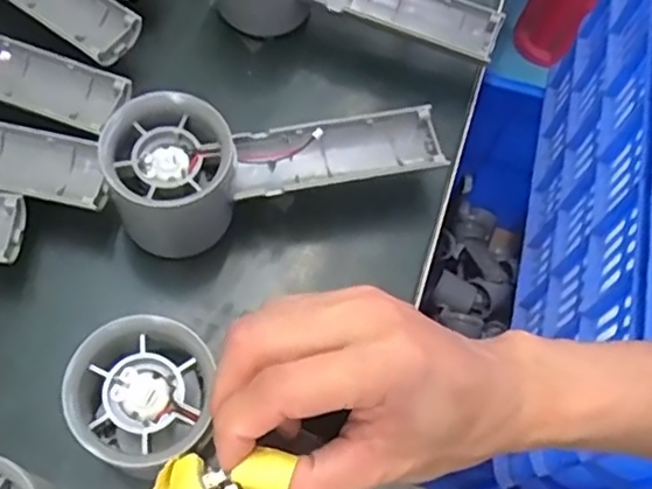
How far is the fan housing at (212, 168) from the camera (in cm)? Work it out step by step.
Endpoints: (121, 219), (431, 106)
True size ≈ 15.6 cm
Size in the image = √((431 − 121)² + (219 − 106)²) = 330 px
Focal length ≈ 690 px
Depth = focal length × true size / size in the image = 690 × 15.6 / 330 = 32.6 cm
